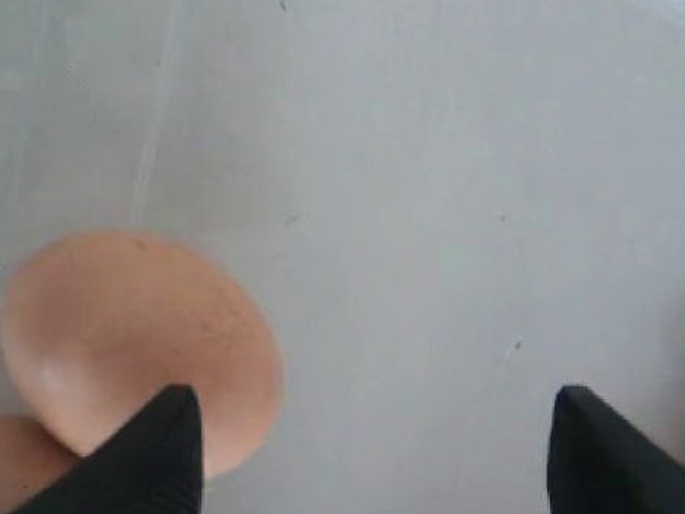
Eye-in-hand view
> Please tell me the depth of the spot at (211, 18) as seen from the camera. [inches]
Around 6.7 inches.
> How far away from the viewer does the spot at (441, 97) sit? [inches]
About 7.8 inches.
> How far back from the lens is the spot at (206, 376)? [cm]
Roughly 13.5 centimeters.
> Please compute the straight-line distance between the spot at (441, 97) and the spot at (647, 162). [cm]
About 8.0 centimeters apart.
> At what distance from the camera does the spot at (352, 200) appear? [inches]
I'd say 7.7 inches.
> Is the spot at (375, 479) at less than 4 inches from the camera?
no
